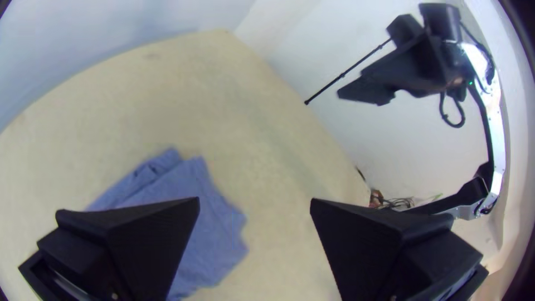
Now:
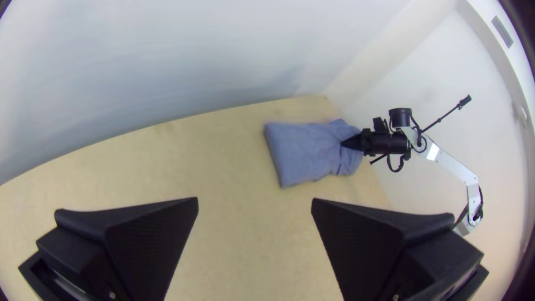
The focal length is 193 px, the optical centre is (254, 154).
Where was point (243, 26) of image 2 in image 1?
out of view
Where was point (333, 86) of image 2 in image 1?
[247, 23]
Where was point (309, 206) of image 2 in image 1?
[206, 168]
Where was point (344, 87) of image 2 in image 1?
[262, 23]
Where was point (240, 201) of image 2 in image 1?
[97, 187]
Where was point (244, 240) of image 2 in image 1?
hidden
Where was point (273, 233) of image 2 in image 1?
hidden
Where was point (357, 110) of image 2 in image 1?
[285, 49]
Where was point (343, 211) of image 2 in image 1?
on the gripper
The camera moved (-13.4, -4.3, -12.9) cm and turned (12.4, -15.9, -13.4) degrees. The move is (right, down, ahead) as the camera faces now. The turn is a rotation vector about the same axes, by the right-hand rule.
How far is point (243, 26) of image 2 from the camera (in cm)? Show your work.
In image 1: out of view, so can't triangulate
Depth by eye ≈ 37.8 cm
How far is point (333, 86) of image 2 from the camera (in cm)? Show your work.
In image 1: (247, 23)
Lens distortion: too large to triangulate
Depth by eye ≈ 104.9 cm
